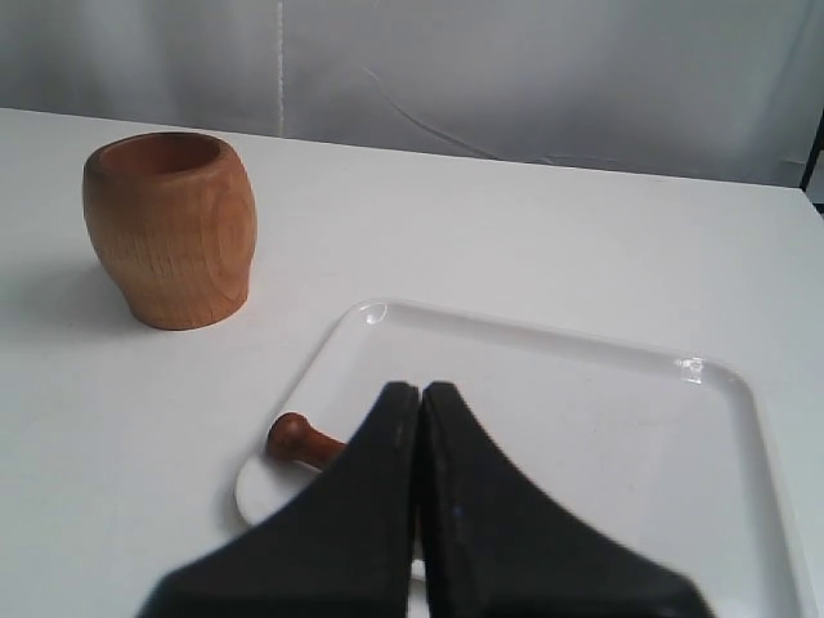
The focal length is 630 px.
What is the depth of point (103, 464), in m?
0.341
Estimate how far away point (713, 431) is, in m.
0.373
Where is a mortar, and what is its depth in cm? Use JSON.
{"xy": [171, 228], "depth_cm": 38.8}
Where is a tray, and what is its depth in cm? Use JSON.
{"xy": [554, 388], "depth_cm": 39.9}
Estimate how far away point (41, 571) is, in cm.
28.8
